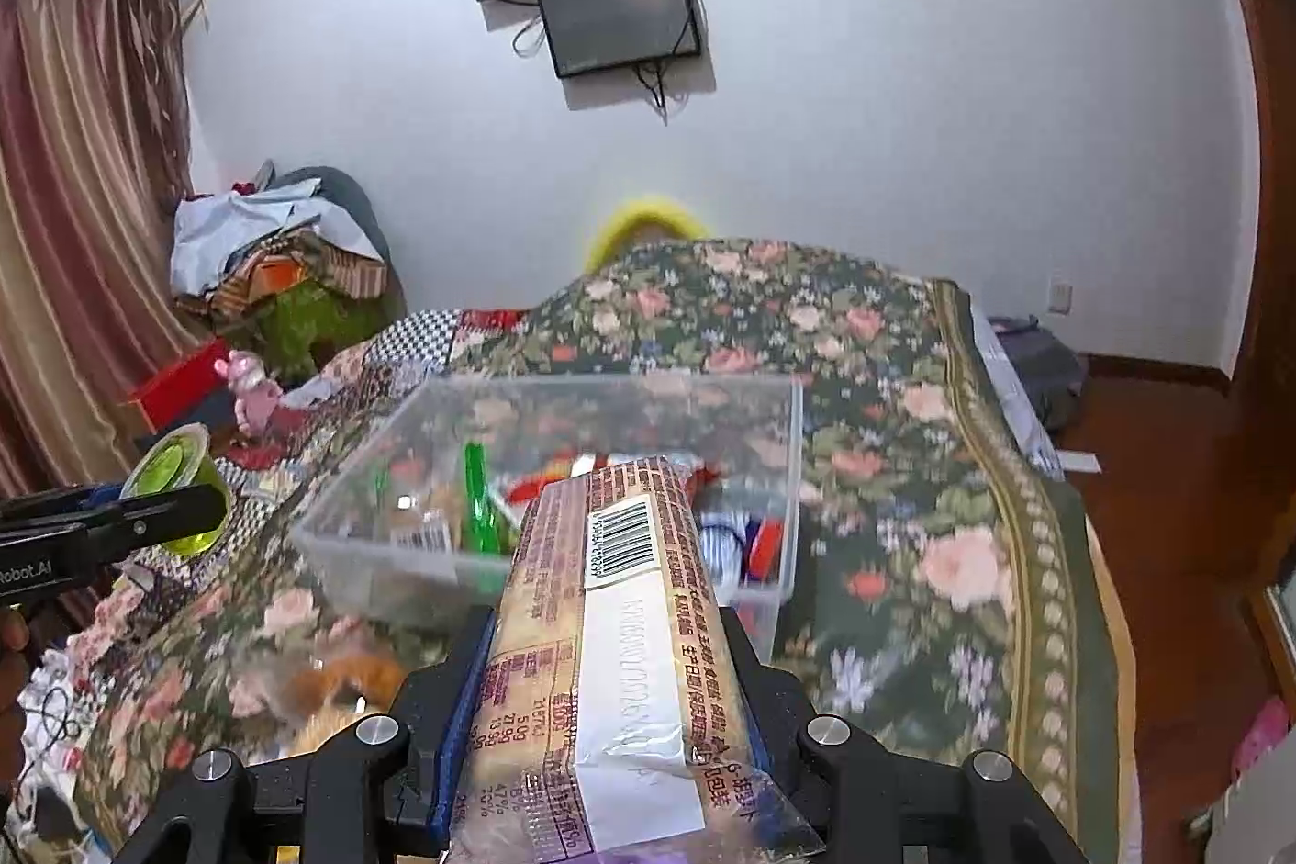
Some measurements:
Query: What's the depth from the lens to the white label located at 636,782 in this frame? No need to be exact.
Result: 0.06m
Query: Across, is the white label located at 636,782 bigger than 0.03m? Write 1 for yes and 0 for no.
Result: 0
